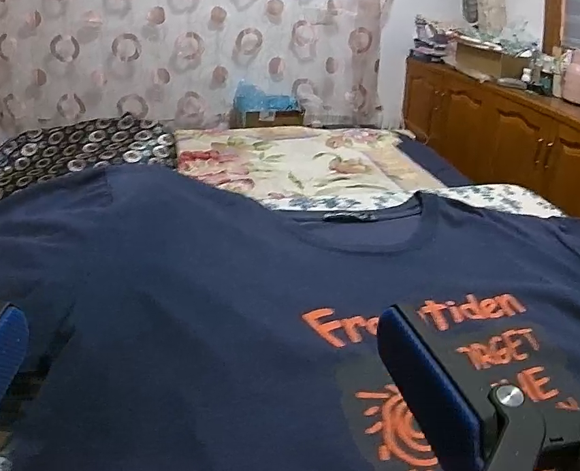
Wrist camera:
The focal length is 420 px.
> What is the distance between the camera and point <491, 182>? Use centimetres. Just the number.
180
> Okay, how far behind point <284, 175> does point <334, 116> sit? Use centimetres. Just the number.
109
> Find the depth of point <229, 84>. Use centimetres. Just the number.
211
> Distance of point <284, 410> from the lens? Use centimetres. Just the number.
23
